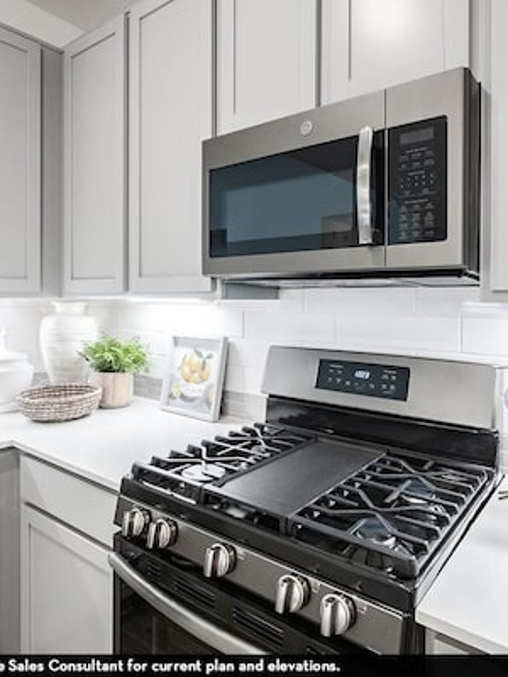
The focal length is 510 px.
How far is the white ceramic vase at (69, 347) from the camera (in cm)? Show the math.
Edges: (69, 301), (69, 384)
Actual span ~ 35.5 cm
Apparent span = 384 - 301 = 83 px
Distance from the camera = focal length * actual span / apparent span = 510 * 35.5 / 83 = 218.1 cm
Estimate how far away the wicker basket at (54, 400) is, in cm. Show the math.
Edges: (17, 403), (100, 400)
Actual span ~ 31.1 cm
Apparent span = sqrt((100 - 17)**2 + (403 - 400)**2) = 83 px
Distance from the camera = focal length * actual span / apparent span = 510 * 31.1 / 83 = 191.1 cm
